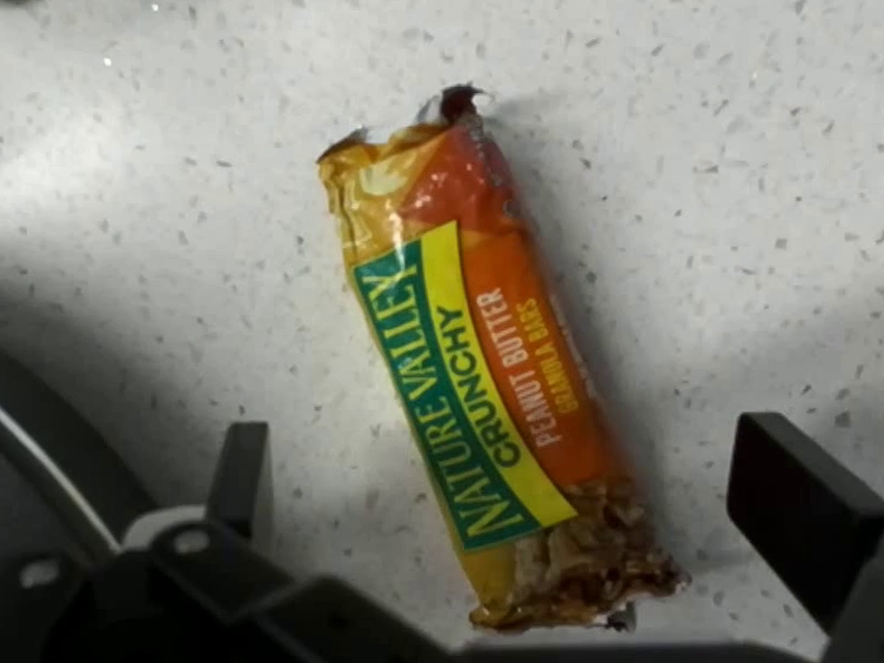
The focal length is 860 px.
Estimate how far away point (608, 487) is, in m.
0.178
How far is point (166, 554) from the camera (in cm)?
11.0
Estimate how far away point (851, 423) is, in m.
0.193
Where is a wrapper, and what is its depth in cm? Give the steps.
Position in the image: (544, 513)
Edge pixels: (383, 141), (587, 622)
Size in the image = sqrt((587 - 383)**2 + (622 - 141)**2) = 522 px
Real size ~ 11.1 cm
Distance from the camera = focal length * real size / size in the image = 860 * 11.1 / 522 = 18.3 cm
